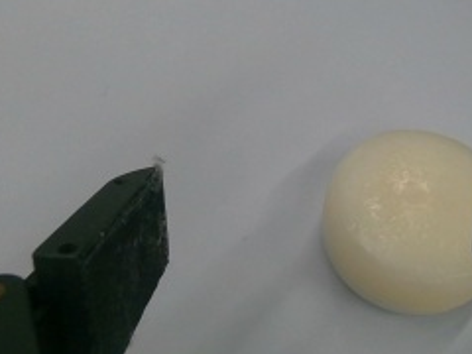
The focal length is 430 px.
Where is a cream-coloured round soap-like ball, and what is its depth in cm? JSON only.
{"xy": [404, 193], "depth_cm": 14.5}
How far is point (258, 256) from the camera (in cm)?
17.0
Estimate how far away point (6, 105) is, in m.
0.213
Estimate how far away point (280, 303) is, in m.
0.160
